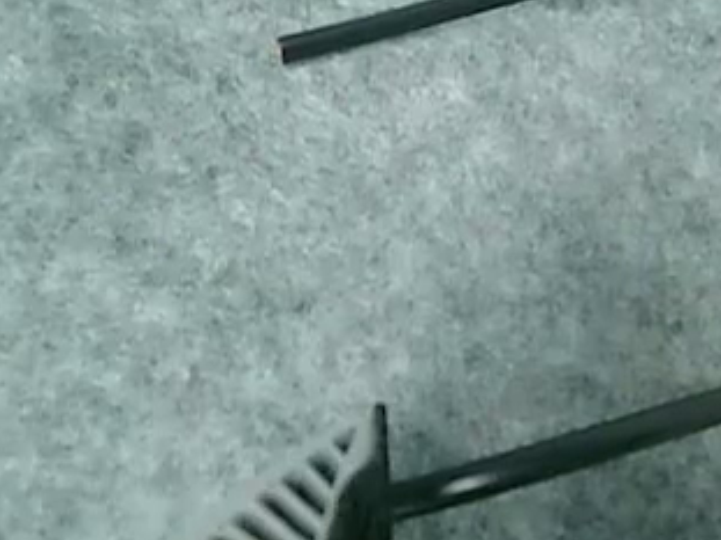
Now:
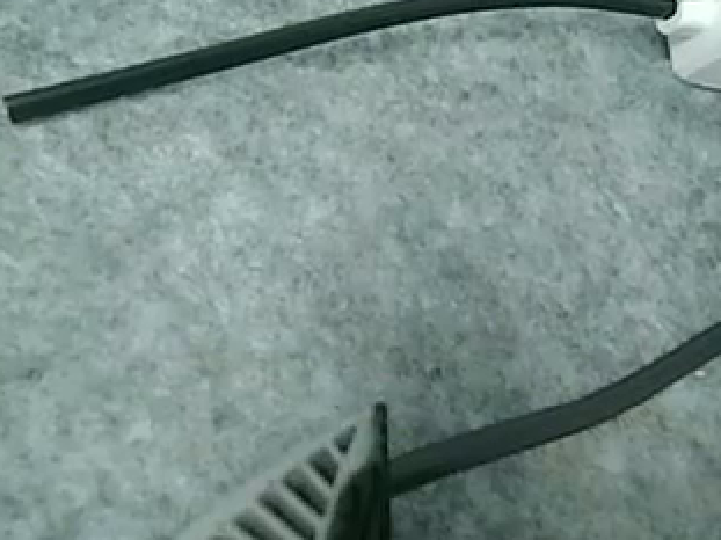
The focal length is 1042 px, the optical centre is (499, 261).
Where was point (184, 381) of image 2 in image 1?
[438, 321]
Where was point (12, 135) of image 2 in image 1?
[283, 76]
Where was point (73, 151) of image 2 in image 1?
[337, 92]
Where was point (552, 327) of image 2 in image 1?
out of view
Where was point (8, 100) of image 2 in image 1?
[280, 42]
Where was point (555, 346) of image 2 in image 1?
out of view
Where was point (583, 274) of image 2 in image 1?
out of view
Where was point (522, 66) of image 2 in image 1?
out of view
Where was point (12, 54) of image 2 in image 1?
out of view
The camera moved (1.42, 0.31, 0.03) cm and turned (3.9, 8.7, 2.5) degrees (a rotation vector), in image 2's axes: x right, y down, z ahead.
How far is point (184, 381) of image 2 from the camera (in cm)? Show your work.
Match in image 1: (438, 321)
Lens distortion: small
Without the rotation = (438, 321) rotated by (-3.9, -8.7, -2.5) degrees = (280, 401)
Shift in x = 280 - 184 = 96 px
Pixels from centre = 280 - 499 = -219 px
Depth = (focal length * move right - pixels from centre * move ahead) / shift = (1042 * 1.42 - (-219) * 0.03) / 96 = (1479.64 - (-6.57)) / 96 = 1486.21 / 96 = 15.5 cm
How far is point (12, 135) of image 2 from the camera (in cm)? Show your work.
Match in image 1: (283, 76)
Lens distortion: small
Without the rotation = (283, 76) rotated by (-3.9, -8.7, -2.5) degrees = (107, 155)
Shift in x = 107 - 12 = 95 px
Pixels from centre = 107 - 499 = -392 px
Depth = (focal length * move right - pixels from centre * move ahead) / shift = (1042 * 1.42 - (-392) * 0.03) / 95 = (1479.64 - (-11.76)) / 95 = 1491.4 / 95 = 15.7 cm
